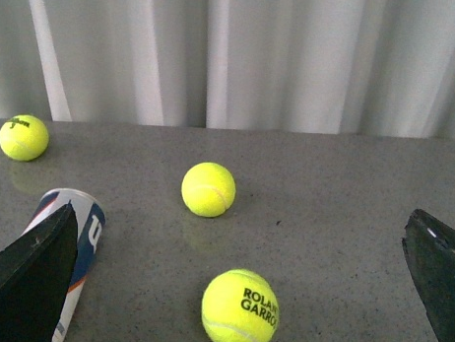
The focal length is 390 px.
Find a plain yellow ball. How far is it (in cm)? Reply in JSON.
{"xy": [23, 135], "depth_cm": 56.7}
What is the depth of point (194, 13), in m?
0.62
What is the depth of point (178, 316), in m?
0.38
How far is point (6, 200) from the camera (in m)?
0.53
